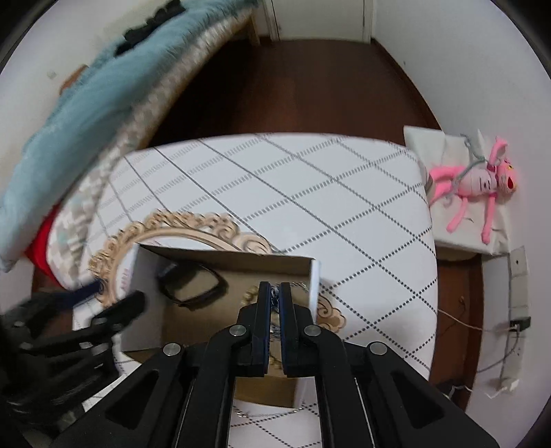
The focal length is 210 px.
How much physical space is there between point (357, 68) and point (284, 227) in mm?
1494

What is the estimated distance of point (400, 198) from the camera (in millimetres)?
233

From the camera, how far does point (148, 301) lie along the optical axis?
0.650 ft

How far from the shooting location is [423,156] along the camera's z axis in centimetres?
51.7

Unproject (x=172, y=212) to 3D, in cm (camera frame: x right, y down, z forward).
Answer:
(-14.5, -3.1, 27.6)

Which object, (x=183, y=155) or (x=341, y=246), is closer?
(x=341, y=246)

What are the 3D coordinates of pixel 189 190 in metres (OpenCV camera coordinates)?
(-0.122, -0.063, 0.284)

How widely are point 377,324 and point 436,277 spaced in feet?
0.310

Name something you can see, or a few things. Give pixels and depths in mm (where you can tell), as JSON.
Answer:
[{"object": "box", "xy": [193, 324], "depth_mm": 218}, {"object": "silver chain", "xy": [274, 293]}, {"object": "black bracelet", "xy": [194, 286]}, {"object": "pink plush toy", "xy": [482, 186]}, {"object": "white table", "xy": [326, 207], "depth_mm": 244}]

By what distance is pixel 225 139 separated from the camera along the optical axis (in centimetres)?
30.9

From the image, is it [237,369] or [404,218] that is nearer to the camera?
[237,369]

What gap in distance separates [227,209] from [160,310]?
153mm

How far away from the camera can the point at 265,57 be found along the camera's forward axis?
1218mm

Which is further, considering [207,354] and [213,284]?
[213,284]

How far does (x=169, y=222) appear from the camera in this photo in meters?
0.271

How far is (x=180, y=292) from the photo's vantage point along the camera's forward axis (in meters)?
0.232

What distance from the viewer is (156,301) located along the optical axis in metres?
0.212

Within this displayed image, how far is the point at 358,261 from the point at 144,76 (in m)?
0.647
